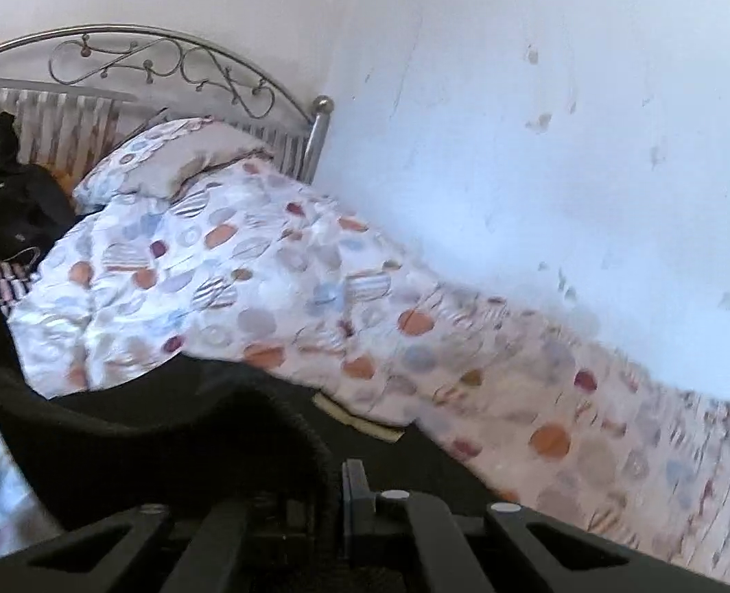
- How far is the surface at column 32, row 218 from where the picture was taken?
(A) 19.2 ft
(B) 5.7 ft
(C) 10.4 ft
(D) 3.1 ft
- D
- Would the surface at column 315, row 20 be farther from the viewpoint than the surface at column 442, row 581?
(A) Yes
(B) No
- A
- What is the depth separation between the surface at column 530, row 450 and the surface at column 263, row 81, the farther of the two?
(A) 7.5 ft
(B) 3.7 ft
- B
